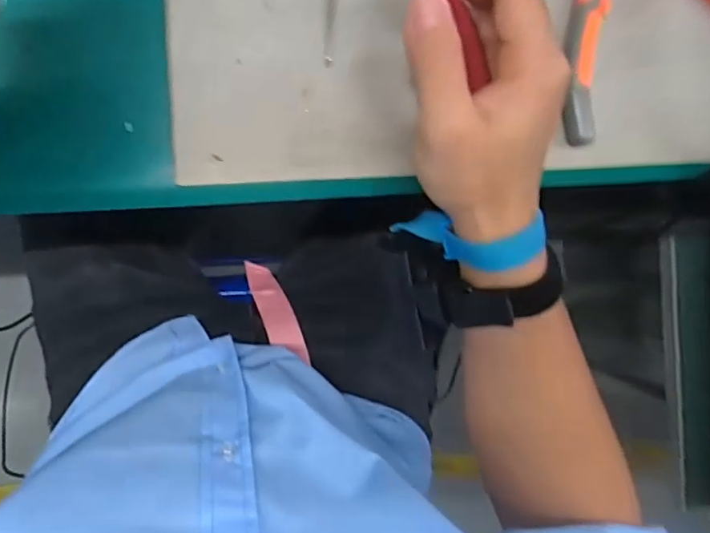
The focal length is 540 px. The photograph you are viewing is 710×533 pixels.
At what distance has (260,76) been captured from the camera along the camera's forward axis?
30.7cm

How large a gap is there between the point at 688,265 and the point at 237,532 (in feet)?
2.057

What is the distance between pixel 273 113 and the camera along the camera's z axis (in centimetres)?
31.0

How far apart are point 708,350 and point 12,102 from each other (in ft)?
2.488

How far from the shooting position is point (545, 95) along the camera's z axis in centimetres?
25.5

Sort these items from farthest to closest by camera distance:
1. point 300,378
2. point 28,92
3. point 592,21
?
point 300,378, point 592,21, point 28,92

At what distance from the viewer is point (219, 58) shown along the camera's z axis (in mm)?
300

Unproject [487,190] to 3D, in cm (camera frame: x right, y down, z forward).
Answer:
(6.2, -3.8, 27.6)

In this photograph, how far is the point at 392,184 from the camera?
306mm

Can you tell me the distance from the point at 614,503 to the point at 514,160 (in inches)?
8.92

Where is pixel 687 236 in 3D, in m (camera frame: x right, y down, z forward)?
(0.385, -0.040, 0.718)

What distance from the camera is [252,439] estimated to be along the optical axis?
1.200ft

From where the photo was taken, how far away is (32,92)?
0.291 m

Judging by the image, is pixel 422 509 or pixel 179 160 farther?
pixel 422 509

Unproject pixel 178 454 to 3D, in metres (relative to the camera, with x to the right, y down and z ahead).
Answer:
(-0.116, 0.121, 0.345)

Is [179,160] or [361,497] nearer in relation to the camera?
[179,160]

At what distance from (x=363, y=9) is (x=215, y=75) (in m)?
0.094

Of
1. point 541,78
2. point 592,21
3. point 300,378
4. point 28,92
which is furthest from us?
point 300,378

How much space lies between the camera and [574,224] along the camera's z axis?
1.130 meters

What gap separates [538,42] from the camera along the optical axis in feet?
0.815

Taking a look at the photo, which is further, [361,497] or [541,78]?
[361,497]

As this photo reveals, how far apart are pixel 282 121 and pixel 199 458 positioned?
0.218 m

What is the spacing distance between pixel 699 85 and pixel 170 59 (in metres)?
0.326
